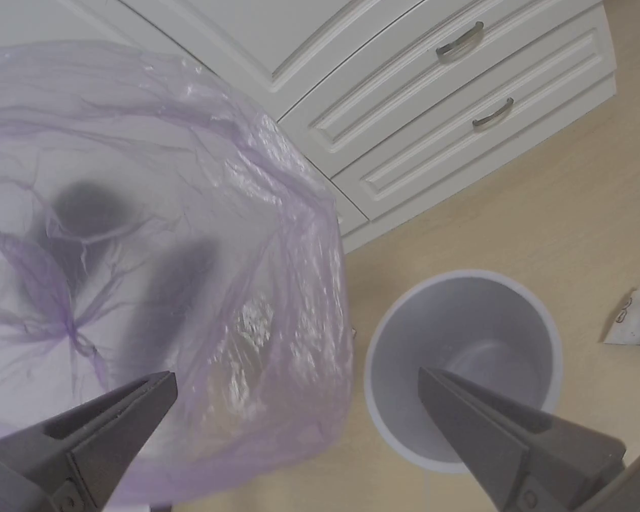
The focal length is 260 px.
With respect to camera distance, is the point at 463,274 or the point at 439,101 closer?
the point at 463,274

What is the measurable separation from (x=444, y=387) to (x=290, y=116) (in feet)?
1.775

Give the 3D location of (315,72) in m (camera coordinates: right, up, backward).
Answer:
(-0.002, 0.344, -0.432)

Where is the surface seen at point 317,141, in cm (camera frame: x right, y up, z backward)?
(-0.2, 24.8, -54.3)

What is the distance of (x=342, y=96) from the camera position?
467 mm

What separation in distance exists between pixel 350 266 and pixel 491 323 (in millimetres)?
476

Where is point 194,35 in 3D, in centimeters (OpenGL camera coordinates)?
(-22.2, 40.6, -35.5)

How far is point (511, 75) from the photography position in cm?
41.4

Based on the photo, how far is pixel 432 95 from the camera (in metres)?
0.460

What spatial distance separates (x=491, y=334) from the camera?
403 mm

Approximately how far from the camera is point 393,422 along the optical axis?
288 mm

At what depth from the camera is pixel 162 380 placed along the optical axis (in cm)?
7.4

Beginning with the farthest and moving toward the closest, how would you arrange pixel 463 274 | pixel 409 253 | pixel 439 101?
pixel 409 253 → pixel 439 101 → pixel 463 274

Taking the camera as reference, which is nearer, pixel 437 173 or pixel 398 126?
pixel 398 126

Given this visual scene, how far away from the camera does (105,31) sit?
0.305 metres

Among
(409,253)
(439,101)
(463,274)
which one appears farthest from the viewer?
(409,253)

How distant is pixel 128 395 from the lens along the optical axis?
0.058 m

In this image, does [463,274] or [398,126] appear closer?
[463,274]

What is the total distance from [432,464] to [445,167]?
598mm

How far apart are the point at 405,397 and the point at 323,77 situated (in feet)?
1.843

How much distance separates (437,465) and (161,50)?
751 mm

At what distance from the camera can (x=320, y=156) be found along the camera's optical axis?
57.0 cm

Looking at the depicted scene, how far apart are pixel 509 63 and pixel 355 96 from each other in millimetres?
335
